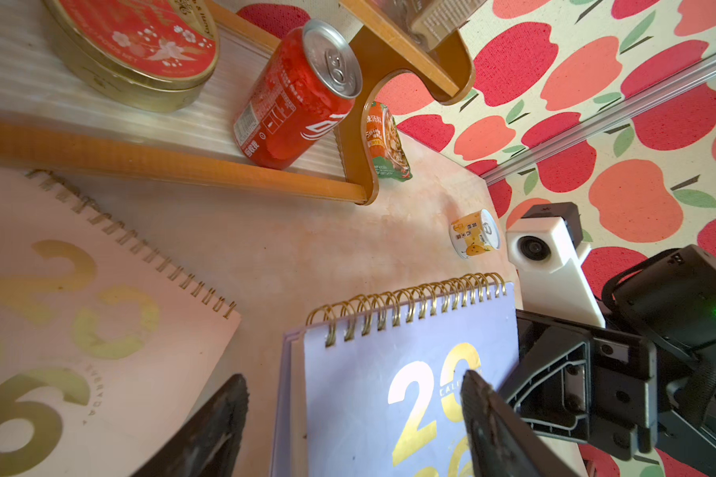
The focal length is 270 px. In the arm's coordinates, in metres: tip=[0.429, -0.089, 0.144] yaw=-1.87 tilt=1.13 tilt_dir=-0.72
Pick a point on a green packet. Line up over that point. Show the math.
Green packet: pixel (382, 138)
Where the gripper would land: (350, 384)
Error right in the picture ≈ 0.147 m
Error up in the picture ≈ 0.297 m
Picture right, in the arm's axes = (cos(yaw), sin(yaw)) = (cos(-1.87), sin(-1.87)) = (-0.295, -0.956)
Picture up, in the arm's axes = (-sin(yaw), cos(yaw)) = (0.956, -0.295)
Move = error right × picture right + error up × picture up = 0.147 × (-0.295, -0.956) + 0.297 × (0.956, -0.295) = (0.241, -0.228) m
New position = tip + move = (0.429, -0.089) + (0.241, -0.228) = (0.670, -0.317) m
Distance to move = √(0.241² + (-0.228)²) = 0.332 m
Lined up before moving (within 0.02 m)? 0.332 ≥ 0.02, so no
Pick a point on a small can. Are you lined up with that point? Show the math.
Small can: pixel (308, 85)
Where the gripper would land: (350, 384)
Error right in the picture ≈ -0.019 m
Error up in the picture ≈ 0.164 m
Picture right, in the arm's axes = (cos(yaw), sin(yaw)) = (cos(-1.87), sin(-1.87)) = (-0.295, -0.956)
Picture up, in the arm's axes = (-sin(yaw), cos(yaw)) = (0.956, -0.295)
Move = error right × picture right + error up × picture up = -0.019 × (-0.295, -0.956) + 0.164 × (0.956, -0.295) = (0.162, -0.030) m
New position = tip + move = (0.429, -0.089) + (0.162, -0.030) = (0.591, -0.119) m
Distance to move = √(0.162² + (-0.030)²) = 0.165 m
Lined up (within 0.02 m)? 0.165 ≥ 0.02, so no
